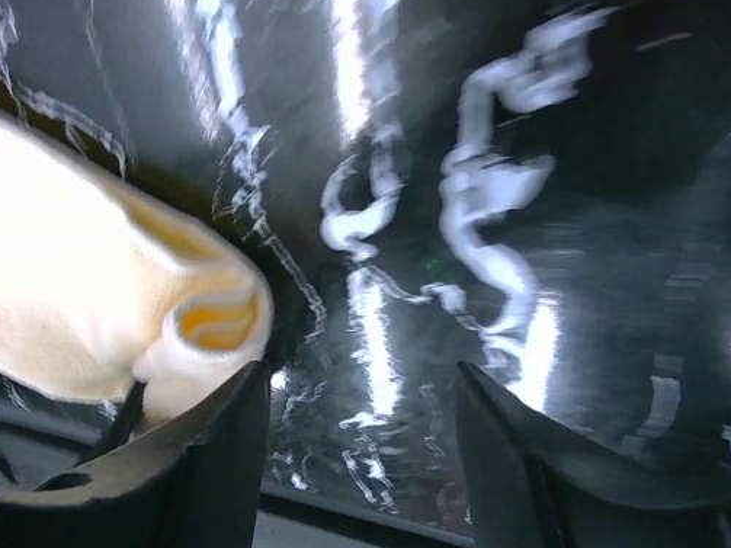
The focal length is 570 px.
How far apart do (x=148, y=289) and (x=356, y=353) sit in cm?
8.2

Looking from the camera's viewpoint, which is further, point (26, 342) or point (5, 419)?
point (5, 419)

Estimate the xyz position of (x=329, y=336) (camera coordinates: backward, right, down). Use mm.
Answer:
(-218, -14, 24)

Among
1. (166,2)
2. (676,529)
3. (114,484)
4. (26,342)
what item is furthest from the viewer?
(26,342)

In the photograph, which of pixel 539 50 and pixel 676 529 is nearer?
pixel 676 529

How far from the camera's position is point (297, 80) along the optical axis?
0.507 ft

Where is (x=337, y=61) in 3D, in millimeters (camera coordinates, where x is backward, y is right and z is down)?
(-148, -7, -54)

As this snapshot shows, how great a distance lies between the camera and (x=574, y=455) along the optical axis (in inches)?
3.27

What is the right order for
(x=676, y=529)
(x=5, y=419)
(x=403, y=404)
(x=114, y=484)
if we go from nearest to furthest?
1. (x=676, y=529)
2. (x=114, y=484)
3. (x=403, y=404)
4. (x=5, y=419)

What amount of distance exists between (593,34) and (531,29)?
1.3 centimetres

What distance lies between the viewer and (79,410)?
336 mm

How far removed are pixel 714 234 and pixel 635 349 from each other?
0.150 feet

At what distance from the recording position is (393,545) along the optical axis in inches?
12.56

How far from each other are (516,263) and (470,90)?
54 millimetres

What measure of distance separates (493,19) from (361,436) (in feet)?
0.603

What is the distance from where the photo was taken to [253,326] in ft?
0.695

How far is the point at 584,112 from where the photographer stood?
0.136m

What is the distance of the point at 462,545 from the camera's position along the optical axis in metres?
0.297

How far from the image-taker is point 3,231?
219 millimetres

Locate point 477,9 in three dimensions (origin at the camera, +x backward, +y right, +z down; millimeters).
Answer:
(-129, 25, -59)

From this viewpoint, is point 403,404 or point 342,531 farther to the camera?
point 342,531

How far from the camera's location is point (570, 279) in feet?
0.545

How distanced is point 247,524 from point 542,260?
0.348 ft
